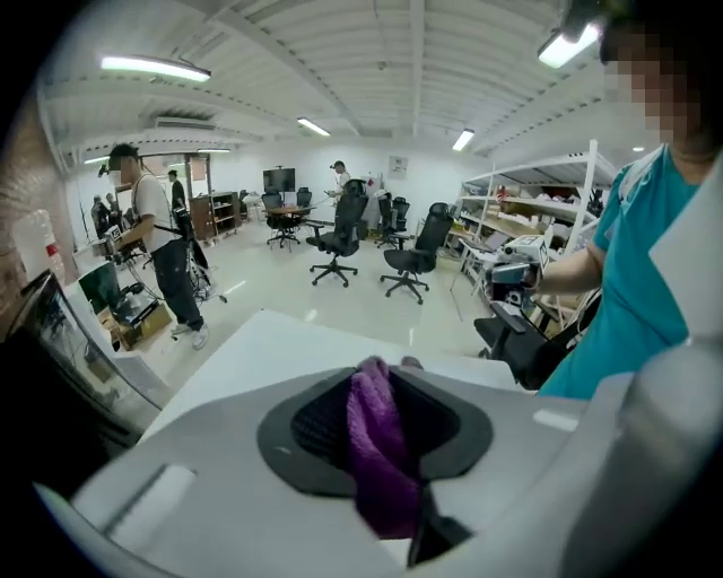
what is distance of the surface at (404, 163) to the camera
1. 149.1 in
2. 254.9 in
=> 1
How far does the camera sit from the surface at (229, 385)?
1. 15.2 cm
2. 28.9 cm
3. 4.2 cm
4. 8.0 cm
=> 2
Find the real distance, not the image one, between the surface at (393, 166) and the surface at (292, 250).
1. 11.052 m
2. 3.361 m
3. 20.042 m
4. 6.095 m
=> 2
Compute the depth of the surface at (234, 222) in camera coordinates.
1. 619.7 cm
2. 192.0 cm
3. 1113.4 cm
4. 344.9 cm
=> 4
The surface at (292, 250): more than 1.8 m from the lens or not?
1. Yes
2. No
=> 1
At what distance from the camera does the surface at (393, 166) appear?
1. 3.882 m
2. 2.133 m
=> 1
